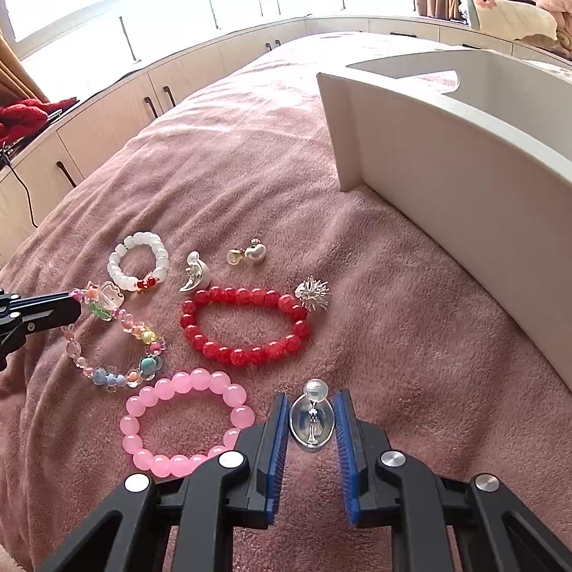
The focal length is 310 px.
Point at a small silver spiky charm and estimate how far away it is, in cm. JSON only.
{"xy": [312, 292], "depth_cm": 17.0}
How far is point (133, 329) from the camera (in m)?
0.172
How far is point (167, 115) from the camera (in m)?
0.368
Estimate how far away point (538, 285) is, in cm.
11.2
